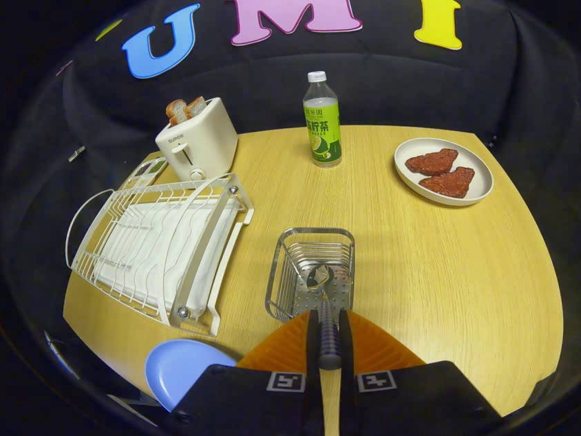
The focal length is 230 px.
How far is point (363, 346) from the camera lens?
0.089 m

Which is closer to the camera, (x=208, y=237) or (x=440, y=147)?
(x=208, y=237)

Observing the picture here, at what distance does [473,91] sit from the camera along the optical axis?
424 millimetres

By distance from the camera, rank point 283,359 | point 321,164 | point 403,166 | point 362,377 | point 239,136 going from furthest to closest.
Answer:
point 239,136
point 321,164
point 403,166
point 283,359
point 362,377

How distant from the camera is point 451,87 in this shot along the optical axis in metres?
0.439

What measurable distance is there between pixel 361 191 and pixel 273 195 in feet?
0.524

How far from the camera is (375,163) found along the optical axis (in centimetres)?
41.6

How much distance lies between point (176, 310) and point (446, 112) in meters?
0.855

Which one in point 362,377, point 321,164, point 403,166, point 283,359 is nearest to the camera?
point 362,377

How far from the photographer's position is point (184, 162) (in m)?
0.427

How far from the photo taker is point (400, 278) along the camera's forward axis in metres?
0.250

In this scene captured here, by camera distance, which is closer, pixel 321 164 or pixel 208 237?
pixel 208 237

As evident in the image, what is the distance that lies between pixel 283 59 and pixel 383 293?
0.664 metres

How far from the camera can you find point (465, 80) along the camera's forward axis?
402 mm

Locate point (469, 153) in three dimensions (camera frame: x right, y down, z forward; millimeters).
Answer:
(356, -157, 335)

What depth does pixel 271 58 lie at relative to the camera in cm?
47.2

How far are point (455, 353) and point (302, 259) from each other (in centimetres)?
23.5

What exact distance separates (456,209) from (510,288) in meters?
0.174

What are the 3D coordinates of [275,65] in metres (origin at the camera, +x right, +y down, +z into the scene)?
(-0.069, -0.482, 0.491)

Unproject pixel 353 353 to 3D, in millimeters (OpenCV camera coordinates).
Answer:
(26, 72, 84)

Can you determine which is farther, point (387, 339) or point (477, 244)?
point (477, 244)

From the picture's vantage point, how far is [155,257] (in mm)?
367

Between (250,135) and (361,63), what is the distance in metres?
0.396
